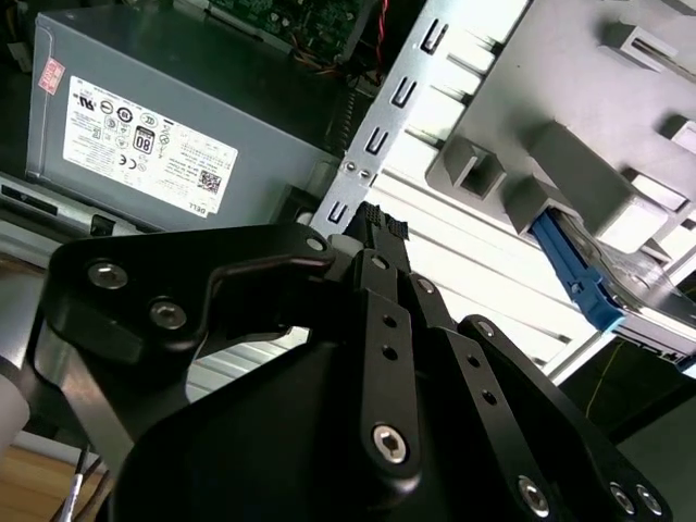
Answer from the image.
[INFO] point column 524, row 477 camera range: 6.7 cm
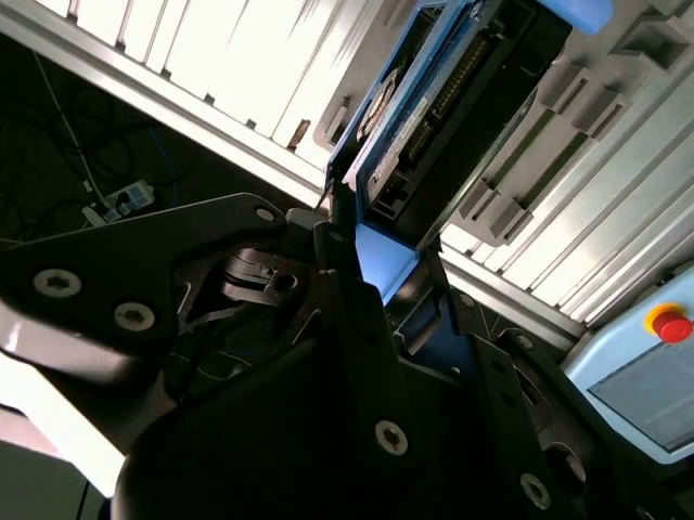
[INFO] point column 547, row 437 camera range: 10.1 cm
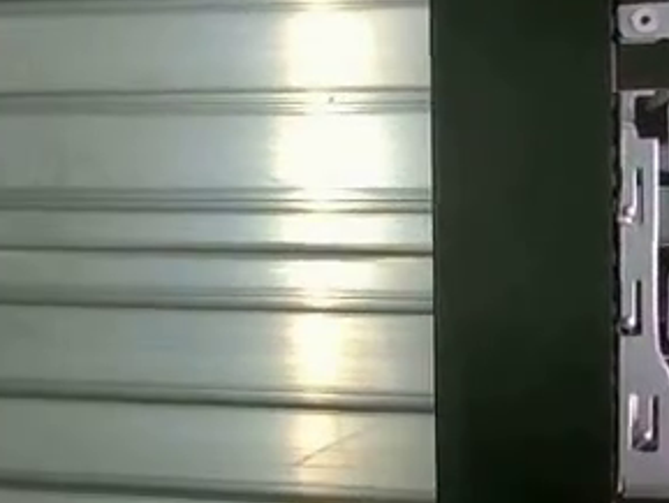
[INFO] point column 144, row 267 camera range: 39.0 cm
